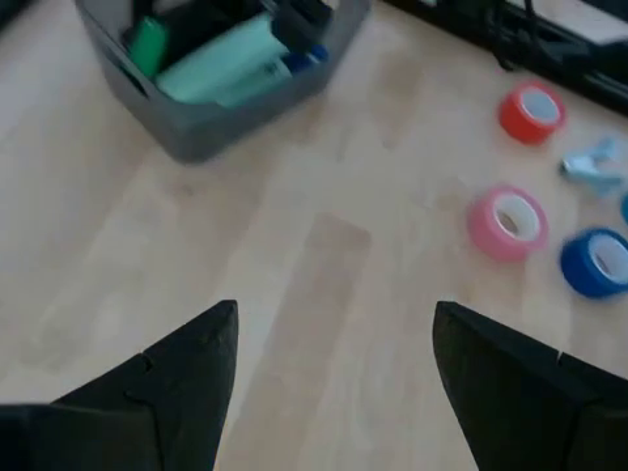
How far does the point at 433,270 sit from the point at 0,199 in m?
0.328

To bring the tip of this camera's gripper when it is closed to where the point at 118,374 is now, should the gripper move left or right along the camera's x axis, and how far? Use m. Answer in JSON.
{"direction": "left", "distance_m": 0.036}

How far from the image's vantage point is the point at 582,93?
49.2 cm

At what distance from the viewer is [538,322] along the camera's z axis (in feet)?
1.174

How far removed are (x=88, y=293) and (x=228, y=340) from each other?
0.225 meters

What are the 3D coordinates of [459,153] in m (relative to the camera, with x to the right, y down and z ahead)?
(0.139, -0.078, 0.411)

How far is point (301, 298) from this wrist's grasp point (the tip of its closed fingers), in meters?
0.204

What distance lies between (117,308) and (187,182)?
0.108m

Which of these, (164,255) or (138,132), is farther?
(138,132)

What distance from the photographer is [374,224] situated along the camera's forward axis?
1.165 feet

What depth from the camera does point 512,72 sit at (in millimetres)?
481

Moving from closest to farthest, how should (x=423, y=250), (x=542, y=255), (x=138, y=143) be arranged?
(x=138, y=143) → (x=423, y=250) → (x=542, y=255)

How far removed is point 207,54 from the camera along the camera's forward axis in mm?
321

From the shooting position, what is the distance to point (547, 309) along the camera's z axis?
0.365 m

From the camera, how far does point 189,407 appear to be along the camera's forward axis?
0.229ft

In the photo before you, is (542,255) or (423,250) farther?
(542,255)

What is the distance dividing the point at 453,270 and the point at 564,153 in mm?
206

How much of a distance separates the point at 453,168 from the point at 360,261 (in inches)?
5.54

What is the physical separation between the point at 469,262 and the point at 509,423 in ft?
0.997

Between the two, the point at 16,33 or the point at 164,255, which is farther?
the point at 16,33

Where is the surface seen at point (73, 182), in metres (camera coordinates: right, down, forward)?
(-0.176, -0.039, 0.301)

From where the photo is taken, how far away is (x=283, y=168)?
13.95 inches

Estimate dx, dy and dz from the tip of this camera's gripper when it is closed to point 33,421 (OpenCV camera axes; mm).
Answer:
(-29, -4, -75)

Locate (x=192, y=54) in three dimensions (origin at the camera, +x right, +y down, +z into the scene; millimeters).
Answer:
(-95, -143, 329)

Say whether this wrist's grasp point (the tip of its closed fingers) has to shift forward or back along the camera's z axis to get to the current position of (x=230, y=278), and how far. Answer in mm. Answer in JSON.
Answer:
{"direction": "forward", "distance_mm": 195}

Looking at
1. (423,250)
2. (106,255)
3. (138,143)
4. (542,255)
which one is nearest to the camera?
(106,255)

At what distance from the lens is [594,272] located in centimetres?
36.5
